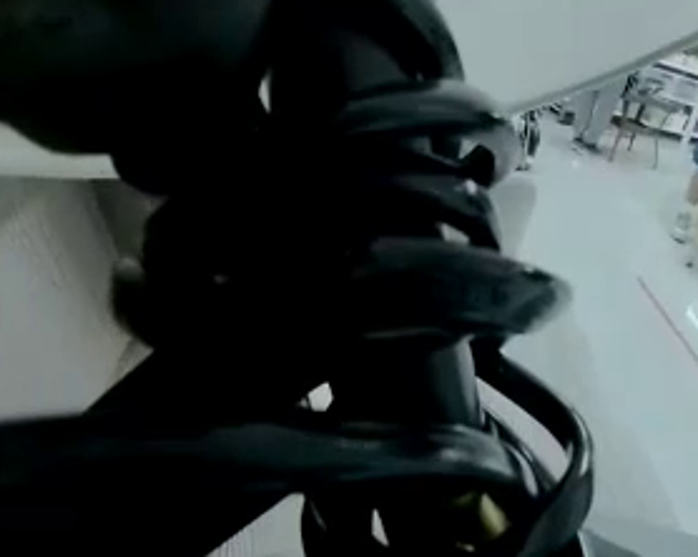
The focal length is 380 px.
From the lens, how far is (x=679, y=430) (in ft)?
3.084

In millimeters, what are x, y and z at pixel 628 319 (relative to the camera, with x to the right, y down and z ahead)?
(1245, 167, 1390)

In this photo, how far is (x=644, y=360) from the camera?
1208 mm

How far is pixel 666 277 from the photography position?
1.573 metres

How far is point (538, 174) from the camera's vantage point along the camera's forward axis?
8.576 feet

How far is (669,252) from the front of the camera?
174.1 centimetres

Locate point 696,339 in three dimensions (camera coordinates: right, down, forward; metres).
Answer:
(1.550, 0.251, 1.223)

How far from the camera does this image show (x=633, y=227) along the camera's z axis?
197.3 cm

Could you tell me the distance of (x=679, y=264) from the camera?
1.643 m

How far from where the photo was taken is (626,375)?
1.172m
